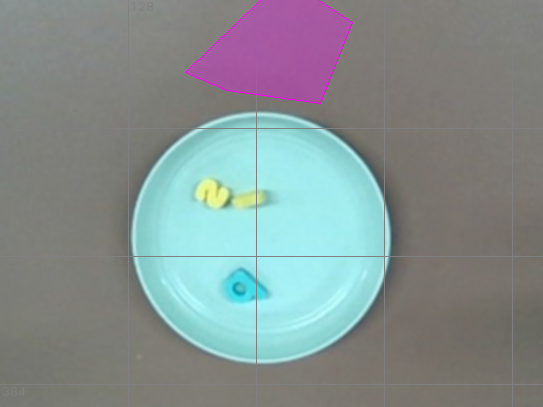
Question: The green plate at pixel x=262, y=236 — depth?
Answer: Looks like 22.2 inches.

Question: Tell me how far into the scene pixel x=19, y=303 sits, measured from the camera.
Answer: Close to 23.5 inches.

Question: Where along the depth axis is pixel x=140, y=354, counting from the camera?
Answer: Somewhere near 23.5 inches.

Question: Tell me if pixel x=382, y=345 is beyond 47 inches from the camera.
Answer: no

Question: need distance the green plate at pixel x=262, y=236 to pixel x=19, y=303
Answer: ~8.3 inches

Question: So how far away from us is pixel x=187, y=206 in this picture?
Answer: I'd estimate 22.1 inches.

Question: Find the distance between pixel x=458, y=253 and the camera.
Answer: It's roughly 22.1 inches from the lens.

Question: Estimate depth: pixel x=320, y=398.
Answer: Its depth is about 23.4 inches.

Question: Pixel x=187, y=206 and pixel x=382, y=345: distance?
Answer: Just about 7.7 inches.

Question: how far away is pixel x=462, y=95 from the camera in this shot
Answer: About 21.1 inches.

